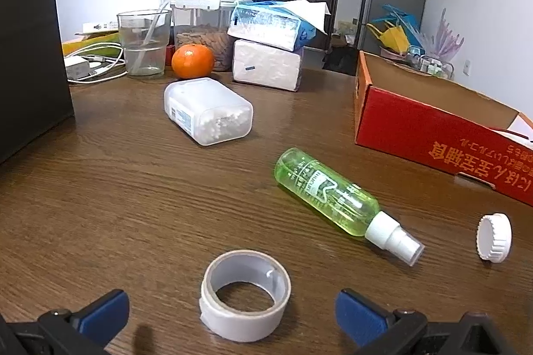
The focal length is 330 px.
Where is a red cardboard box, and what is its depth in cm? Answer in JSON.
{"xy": [432, 122], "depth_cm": 28.8}
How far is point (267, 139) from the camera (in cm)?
33.5
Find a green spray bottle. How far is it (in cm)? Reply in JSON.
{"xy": [340, 200], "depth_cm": 22.1}
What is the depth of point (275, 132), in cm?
34.8
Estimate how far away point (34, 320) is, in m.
0.158
